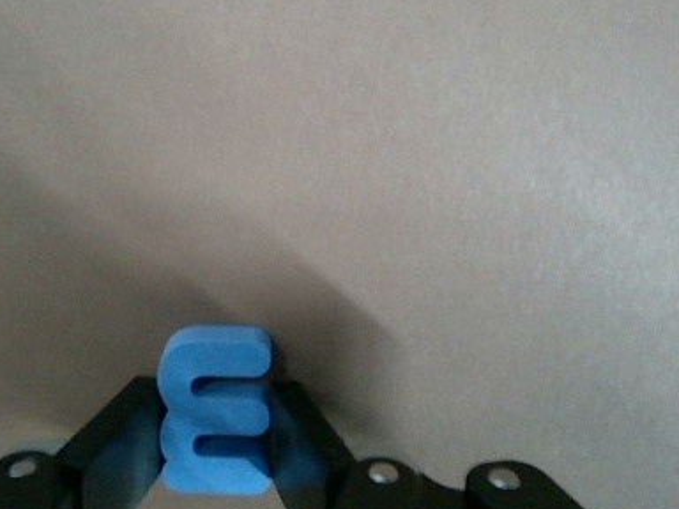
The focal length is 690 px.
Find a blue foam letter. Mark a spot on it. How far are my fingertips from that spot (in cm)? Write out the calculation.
Where the fingertips would meet: pixel (217, 432), depth ≈ 16.4 cm
Blue foam letter: pixel (213, 426), depth ≈ 13.9 cm
Forward = object depth - fingertip depth = 13.9 - 16.4 = -2.5 cm
Right of the fingertips ≈ 0.1 cm
Down from the fingertips ≈ -1.1 cm
Total distance = √(forward² + right² + down²) = √((-2.5)² + 0.1² + (-1.1)²) = 2.7 cm
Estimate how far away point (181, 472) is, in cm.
14.0
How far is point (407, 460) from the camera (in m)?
0.154
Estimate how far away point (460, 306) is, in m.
0.147
